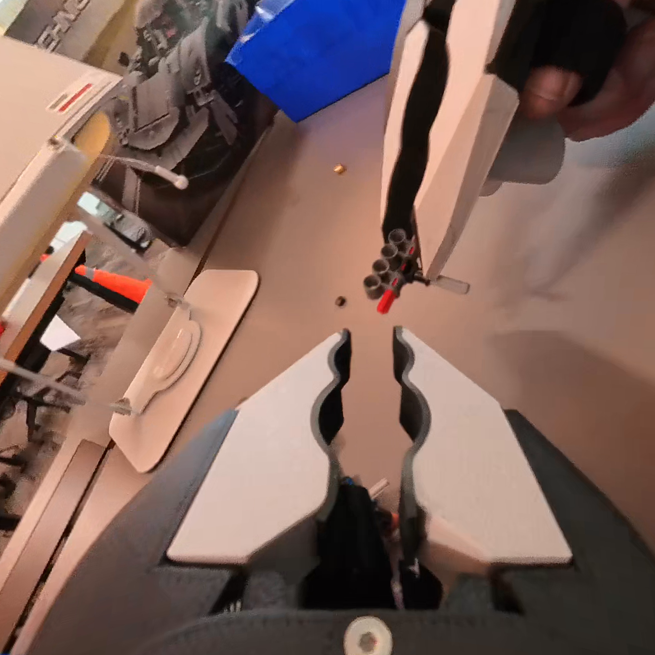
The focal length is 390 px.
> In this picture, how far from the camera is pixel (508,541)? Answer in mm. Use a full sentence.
The depth of pixel (508,541) is 58 millimetres.
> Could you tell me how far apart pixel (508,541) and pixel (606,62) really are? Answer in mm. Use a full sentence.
The direct distance between pixel (508,541) and pixel (606,62) works out to 158 millimetres.
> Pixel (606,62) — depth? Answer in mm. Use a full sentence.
Relative to the camera, pixel (606,62) sits at a depth of 132 millimetres.
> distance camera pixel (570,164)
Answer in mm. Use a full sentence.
The distance from the camera to pixel (570,164) is 222 millimetres.
